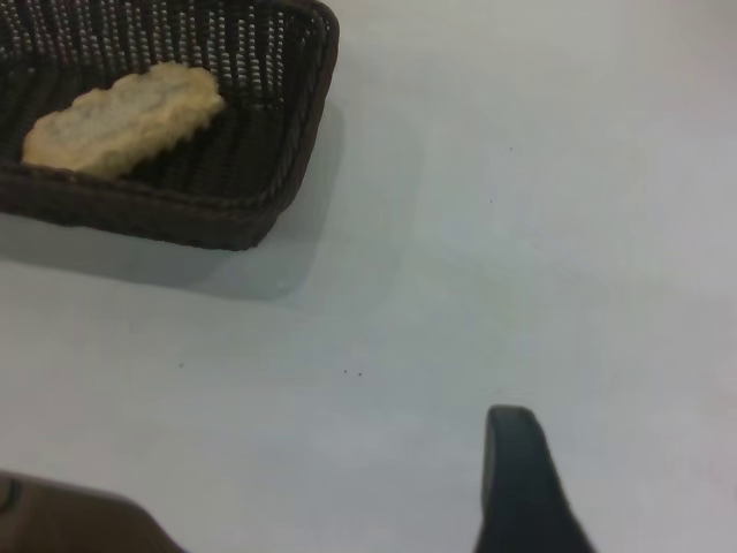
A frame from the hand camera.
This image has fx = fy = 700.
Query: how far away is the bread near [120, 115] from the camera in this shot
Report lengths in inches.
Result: Approximately 19.6 inches
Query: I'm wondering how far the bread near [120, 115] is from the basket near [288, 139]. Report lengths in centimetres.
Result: Approximately 14.2 centimetres
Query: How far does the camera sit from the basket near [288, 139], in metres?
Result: Approximately 0.438 metres
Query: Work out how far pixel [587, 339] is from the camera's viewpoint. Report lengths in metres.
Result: Approximately 0.480 metres
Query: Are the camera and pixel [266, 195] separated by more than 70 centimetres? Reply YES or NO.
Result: NO
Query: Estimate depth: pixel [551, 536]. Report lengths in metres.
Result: Approximately 0.086 metres
